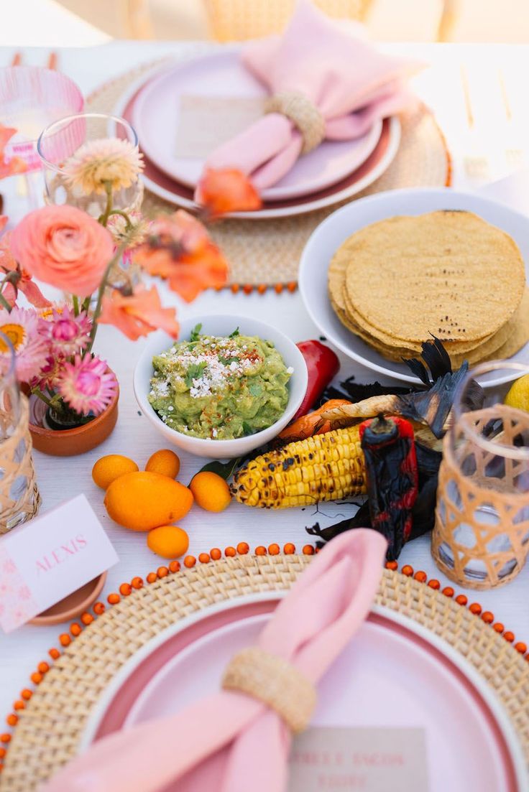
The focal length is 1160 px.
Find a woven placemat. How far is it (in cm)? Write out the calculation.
Position in the image: (290, 235)
Endpoints: (146, 204), (448, 184)
Size in the image = √((448 - 146)² + (204 - 184)²) = 303 px
Real size ≈ 28.3 cm
Distance from the camera = focal length × real size / size in the image = 1160 × 28.3 / 303 = 108.3 cm
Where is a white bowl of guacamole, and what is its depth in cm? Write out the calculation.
Position in the image: (220, 384)
Endpoints: (134, 390), (307, 378)
Size in the image = √((307 - 134)² + (390 - 378)²) = 173 px
Real size ≈ 13.1 cm
Distance from the camera = focal length × real size / size in the image = 1160 × 13.1 / 173 = 87.8 cm
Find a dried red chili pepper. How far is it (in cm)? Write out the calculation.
Position in the image: (390, 478)
Endpoints: (384, 416), (397, 558)
Size in the image = √((397 - 384)² + (558 - 416)²) = 143 px
Real size ≈ 10.1 cm
Distance from the camera = focal length × real size / size in the image = 1160 × 10.1 / 143 = 81.9 cm
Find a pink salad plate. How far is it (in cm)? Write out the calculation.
Position in the image: (269, 206)
Endpoints: (144, 154), (376, 177)
Size in the image = √((376 - 144)² + (177 - 154)²) = 233 px
Real size ≈ 22.0 cm
Distance from the camera = focal length × real size / size in the image = 1160 × 22.0 / 233 = 109.5 cm
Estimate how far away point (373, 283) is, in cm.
95.2
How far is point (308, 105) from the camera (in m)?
1.081
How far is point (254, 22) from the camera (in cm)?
140.9
